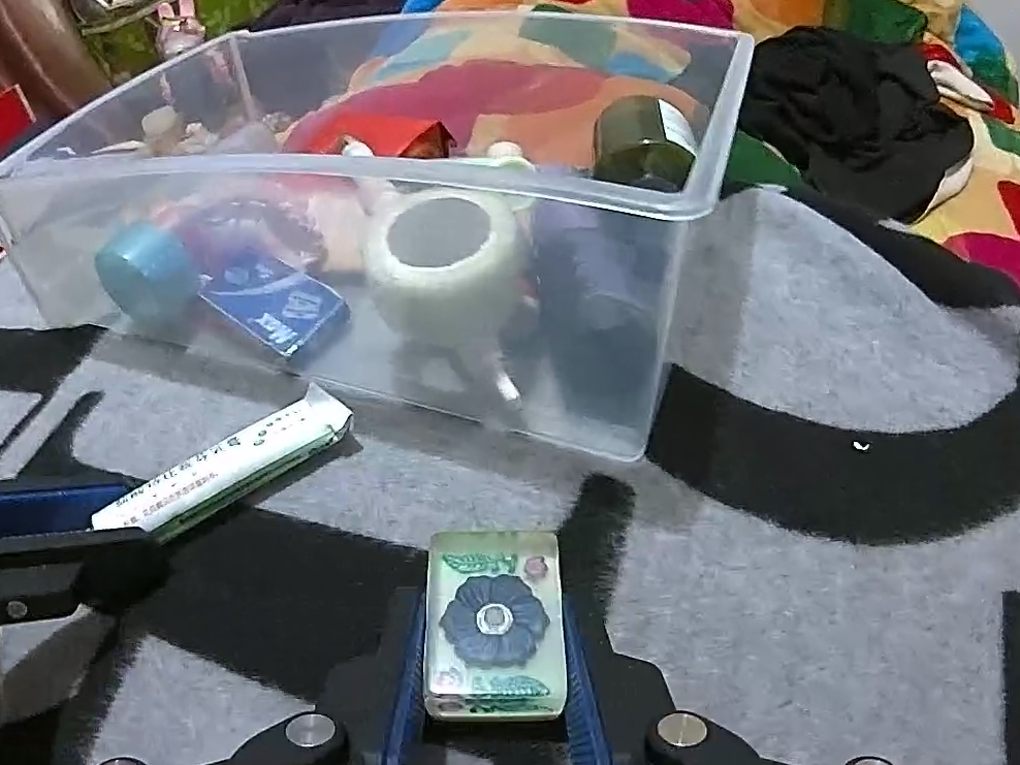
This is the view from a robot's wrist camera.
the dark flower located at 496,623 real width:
0.02 m
